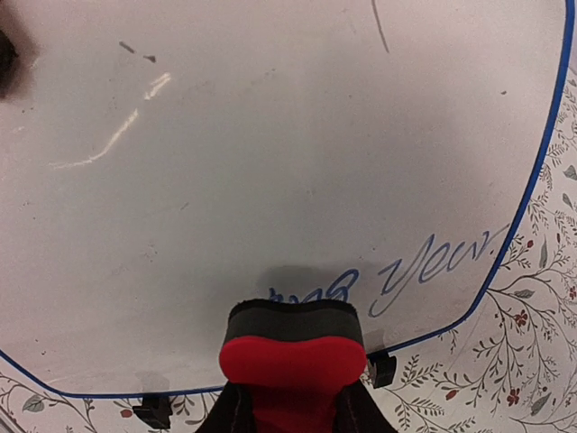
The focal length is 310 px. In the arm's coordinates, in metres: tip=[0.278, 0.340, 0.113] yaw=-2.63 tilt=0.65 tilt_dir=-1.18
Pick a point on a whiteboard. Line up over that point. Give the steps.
Whiteboard: at (270, 180)
Spot straight below the gripper: (294, 372)
Error right in the image ≈ -0.006 m
Error up in the image ≈ 0.058 m
Image right, in the arm's axes = (cos(yaw), sin(yaw)) = (cos(-2.63), sin(-2.63)) = (-0.872, -0.490)
Image up, in the arm's axes = (-sin(yaw), cos(yaw)) = (0.490, -0.872)
Move = error right · image right + error up · image up = -0.006 · (-0.872, -0.490) + 0.058 · (0.490, -0.872) = (0.034, -0.048) m
Goal = tip + move = (0.278, 0.340) + (0.034, -0.048) = (0.312, 0.292) m
Length of the move = √(0.034² + (-0.048)²) = 0.059 m
Lined up before moving (within 0.02 m)? 0.059 ≥ 0.02, so no
